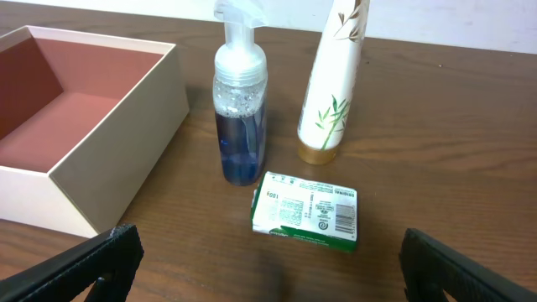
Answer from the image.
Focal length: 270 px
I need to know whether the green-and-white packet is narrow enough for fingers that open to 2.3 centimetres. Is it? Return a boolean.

false

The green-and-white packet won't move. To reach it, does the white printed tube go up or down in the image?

down

